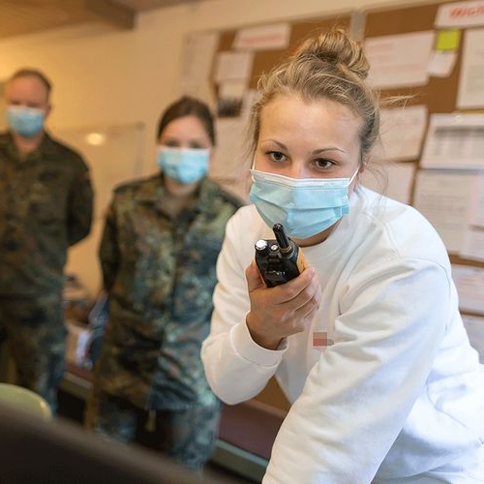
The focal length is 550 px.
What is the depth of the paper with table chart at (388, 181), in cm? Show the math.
Endpoints: (360, 180), (414, 180)
Real size ≈ 23.0 cm
Apparent size = 414 − 360 = 54 px
Depth = focal length × real size ÷ apparent size = 550 × 23.0 ÷ 54 = 234.3 cm
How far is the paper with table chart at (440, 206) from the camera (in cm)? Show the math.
Endpoints: (452, 170), (452, 254)
Real size ≈ 33.1 cm
Apparent size = 254 − 170 = 84 px
Depth = focal length × real size ÷ apparent size = 550 × 33.1 ÷ 84 = 216.7 cm
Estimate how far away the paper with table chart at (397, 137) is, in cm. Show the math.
Endpoints: (400, 107), (400, 161)
Real size ≈ 22.8 cm
Apparent size = 161 − 107 = 54 px
Depth = focal length × real size ÷ apparent size = 550 × 22.8 ÷ 54 = 232.2 cm
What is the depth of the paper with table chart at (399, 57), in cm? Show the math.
Endpoints: (363, 46), (433, 46)
Real size ≈ 30.0 cm
Apparent size = 433 − 363 = 70 px
Depth = focal length × real size ÷ apparent size = 550 × 30.0 ÷ 70 = 235.7 cm
